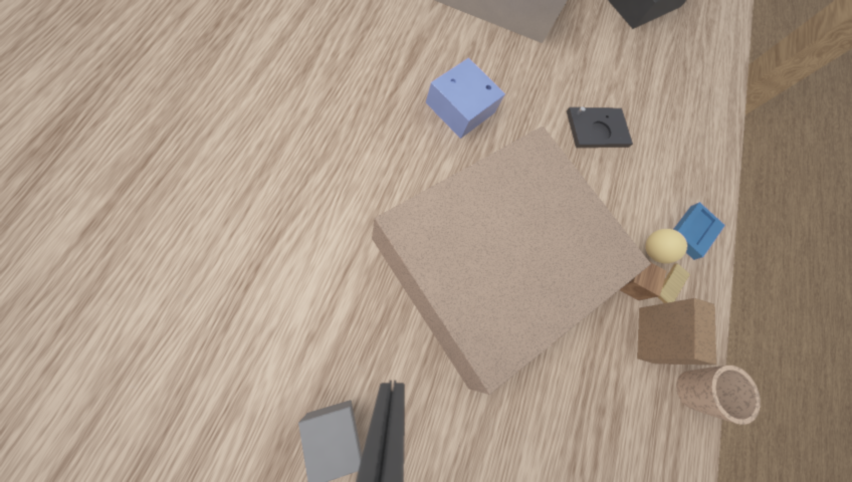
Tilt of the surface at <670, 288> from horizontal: 1 deg
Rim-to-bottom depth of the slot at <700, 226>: 5 mm
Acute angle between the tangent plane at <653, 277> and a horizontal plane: 0 deg
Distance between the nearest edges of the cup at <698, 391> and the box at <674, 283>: 73 mm
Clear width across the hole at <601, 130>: 30 mm
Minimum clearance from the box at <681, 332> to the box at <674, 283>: 18 mm
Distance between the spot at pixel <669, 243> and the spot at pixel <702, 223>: 101 mm
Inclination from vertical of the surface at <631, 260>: 90 deg
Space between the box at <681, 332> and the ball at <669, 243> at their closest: 58 mm
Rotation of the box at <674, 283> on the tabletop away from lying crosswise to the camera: 48 deg
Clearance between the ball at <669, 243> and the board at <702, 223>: 15 mm
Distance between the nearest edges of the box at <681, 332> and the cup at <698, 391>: 24 mm
